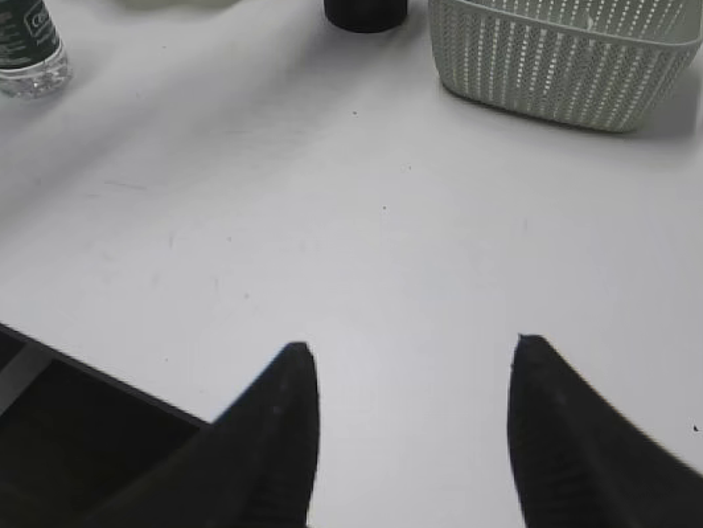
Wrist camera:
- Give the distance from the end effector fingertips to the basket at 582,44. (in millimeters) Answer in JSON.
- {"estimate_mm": 384}
